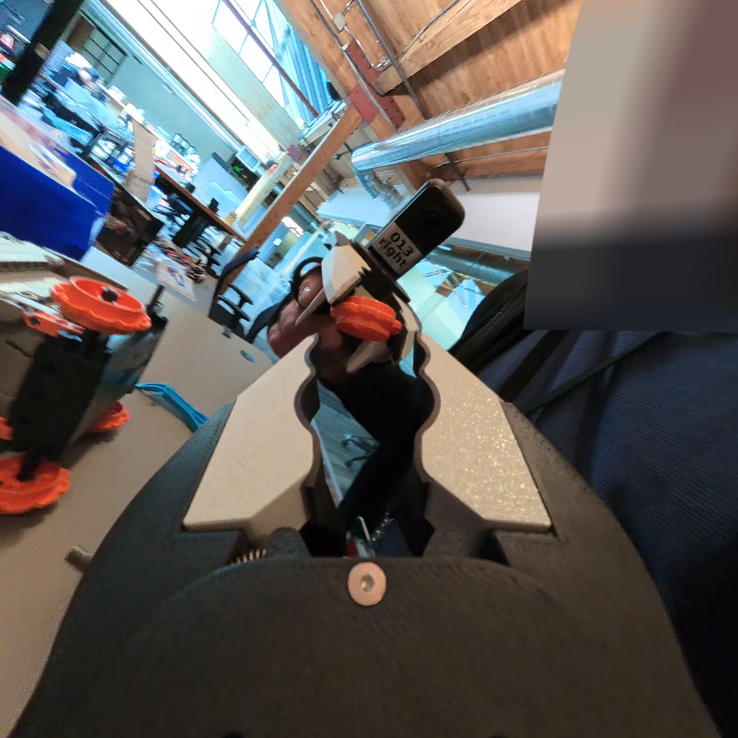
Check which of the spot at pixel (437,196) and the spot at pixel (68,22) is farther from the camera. spot at pixel (68,22)
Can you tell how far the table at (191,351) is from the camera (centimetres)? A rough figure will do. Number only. 46
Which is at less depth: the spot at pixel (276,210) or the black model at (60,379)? black model at (60,379)
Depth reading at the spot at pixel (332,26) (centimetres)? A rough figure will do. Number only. 310
